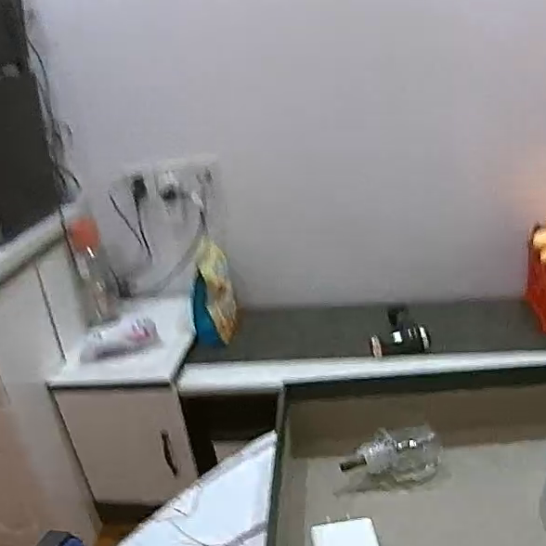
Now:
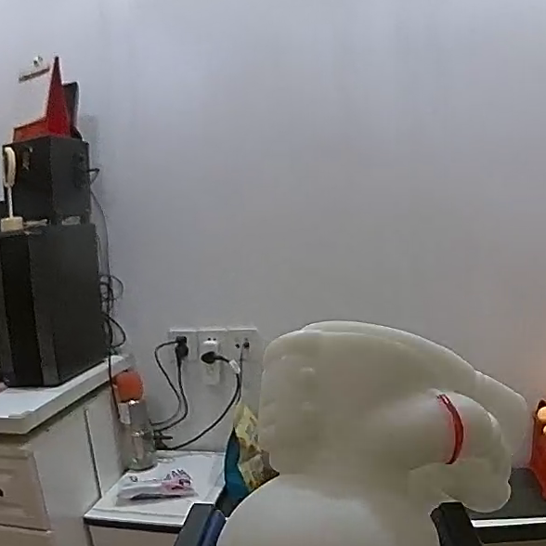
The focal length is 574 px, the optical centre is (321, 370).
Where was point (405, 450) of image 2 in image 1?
moved
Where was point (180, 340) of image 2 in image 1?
[136, 179]
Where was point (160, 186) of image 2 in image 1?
[101, 21]
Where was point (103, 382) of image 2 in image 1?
[56, 236]
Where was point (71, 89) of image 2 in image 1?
out of view
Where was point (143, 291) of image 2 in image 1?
[93, 133]
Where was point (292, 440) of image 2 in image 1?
moved
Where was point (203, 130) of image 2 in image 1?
out of view
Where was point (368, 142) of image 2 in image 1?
out of view
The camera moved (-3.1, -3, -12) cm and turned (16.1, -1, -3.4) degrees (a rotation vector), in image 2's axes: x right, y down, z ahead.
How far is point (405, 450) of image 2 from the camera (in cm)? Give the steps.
Same point in image 1: it moved, so can't triangulate
Estimated depth: about 9.7 cm
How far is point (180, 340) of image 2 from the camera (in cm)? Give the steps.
Same point in image 1: (136, 179)
Lens distortion: too large to triangulate
Estimated depth: about 148.8 cm
